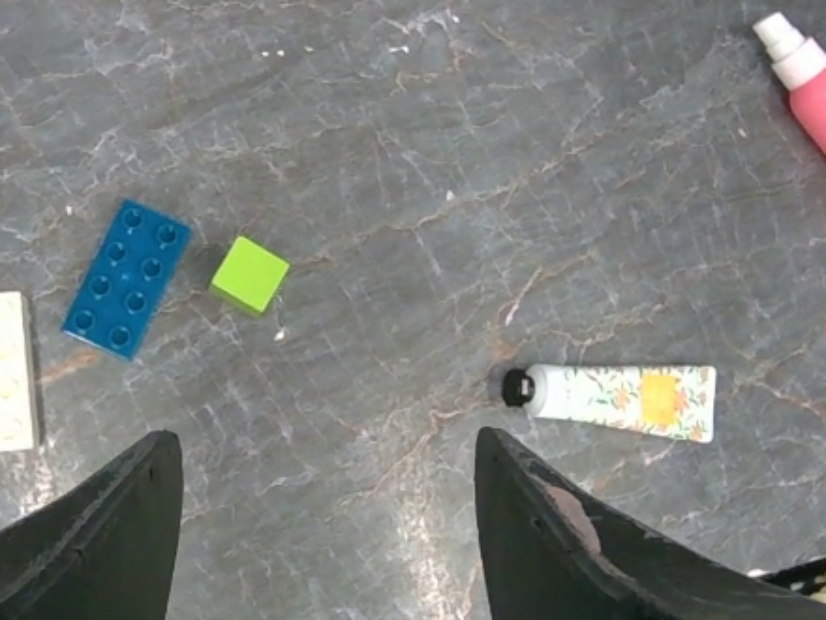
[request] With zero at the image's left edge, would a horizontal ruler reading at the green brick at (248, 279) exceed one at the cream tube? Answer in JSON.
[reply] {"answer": "no"}
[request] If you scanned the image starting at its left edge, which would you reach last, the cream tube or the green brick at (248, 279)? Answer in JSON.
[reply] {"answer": "the cream tube"}
